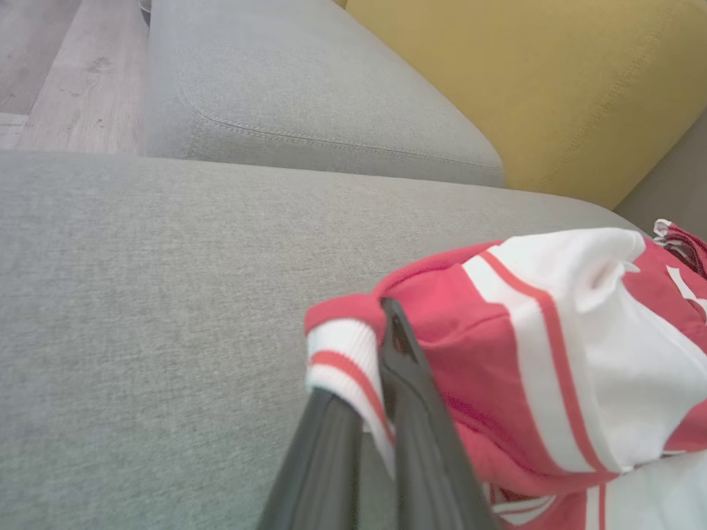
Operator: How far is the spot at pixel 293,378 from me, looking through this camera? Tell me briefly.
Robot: Looks like 0.157 meters.
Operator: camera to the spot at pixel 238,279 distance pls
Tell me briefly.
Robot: That's 0.191 meters.
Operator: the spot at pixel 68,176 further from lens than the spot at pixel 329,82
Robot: no
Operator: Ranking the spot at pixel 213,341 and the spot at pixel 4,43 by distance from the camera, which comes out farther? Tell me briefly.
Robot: The spot at pixel 4,43 lies farther out.
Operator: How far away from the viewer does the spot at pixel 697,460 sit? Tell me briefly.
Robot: Depth: 0.187 meters.
